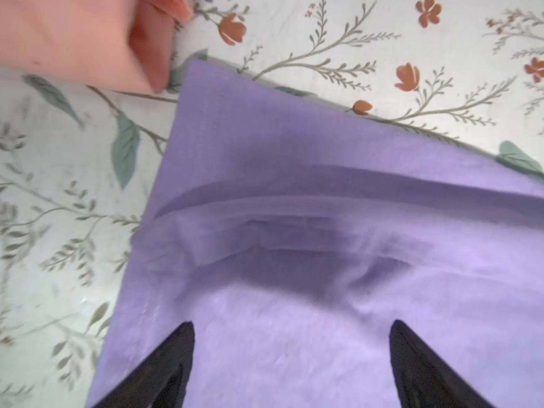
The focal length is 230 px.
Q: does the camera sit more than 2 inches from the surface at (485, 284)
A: Yes
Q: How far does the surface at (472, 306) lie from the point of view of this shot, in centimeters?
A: Around 12.3 centimeters
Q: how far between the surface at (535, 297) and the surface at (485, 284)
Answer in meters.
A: Around 0.032 meters
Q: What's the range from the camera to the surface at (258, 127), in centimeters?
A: Around 13.0 centimeters
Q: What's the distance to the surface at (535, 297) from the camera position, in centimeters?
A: Around 12.1 centimeters
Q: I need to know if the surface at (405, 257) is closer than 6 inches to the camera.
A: Yes
